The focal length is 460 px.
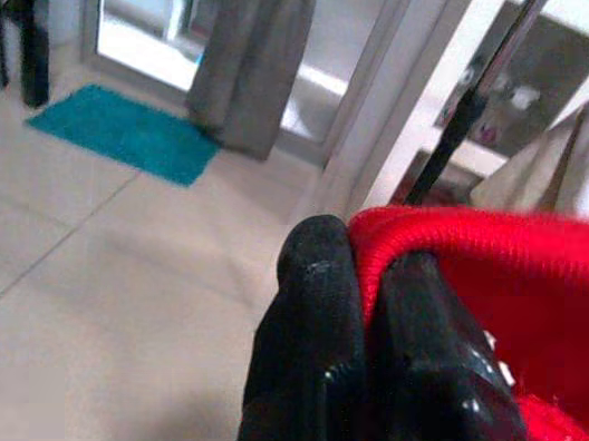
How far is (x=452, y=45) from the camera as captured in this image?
0.92 metres

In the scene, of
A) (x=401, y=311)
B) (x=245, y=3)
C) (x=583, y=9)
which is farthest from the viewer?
(x=245, y=3)

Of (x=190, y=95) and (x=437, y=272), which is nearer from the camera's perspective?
(x=437, y=272)

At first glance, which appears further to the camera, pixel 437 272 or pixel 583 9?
pixel 583 9

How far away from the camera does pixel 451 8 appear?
99.7cm

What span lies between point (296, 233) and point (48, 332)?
95.5cm

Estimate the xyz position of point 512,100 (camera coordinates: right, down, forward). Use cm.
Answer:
(51.0, -28.1, 102.7)

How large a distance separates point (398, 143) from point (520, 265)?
3.338 feet

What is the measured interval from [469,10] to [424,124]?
250 millimetres

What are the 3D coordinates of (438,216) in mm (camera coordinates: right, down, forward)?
(23, -1, 70)

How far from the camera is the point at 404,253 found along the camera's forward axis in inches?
2.73

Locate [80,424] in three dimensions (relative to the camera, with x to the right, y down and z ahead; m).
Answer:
(-0.357, 0.343, 0.788)

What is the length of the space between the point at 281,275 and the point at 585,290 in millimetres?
46

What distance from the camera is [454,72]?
0.95 meters

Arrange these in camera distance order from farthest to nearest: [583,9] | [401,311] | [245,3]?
[245,3] > [583,9] > [401,311]

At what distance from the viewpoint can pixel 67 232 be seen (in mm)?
1057

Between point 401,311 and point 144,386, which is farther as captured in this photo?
point 144,386

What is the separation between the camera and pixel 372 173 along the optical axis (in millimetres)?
1170

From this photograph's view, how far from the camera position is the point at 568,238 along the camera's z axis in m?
0.07

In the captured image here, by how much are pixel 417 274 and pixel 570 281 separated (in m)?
0.02

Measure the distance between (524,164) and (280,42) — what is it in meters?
0.74

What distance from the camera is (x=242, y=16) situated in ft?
3.81

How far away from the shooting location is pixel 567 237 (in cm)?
6.6
